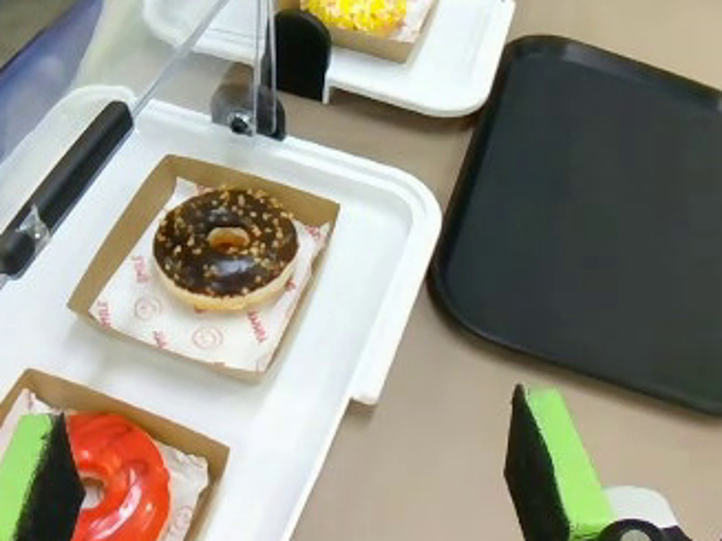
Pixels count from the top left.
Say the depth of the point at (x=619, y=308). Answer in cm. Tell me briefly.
The distance between the lens and the point at (x=619, y=308) is 54.8 cm.
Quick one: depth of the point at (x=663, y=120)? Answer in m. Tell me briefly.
The point at (x=663, y=120) lies at roughly 0.680 m from the camera.
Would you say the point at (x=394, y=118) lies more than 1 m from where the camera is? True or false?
false
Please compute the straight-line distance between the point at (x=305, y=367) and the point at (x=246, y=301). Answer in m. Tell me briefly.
The point at (x=246, y=301) lies at a distance from the point at (x=305, y=367) of about 0.055 m.
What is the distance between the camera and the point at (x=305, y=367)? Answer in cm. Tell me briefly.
Seen from the camera, the point at (x=305, y=367) lies at a depth of 48.7 cm.
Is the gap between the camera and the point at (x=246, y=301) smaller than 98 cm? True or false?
true
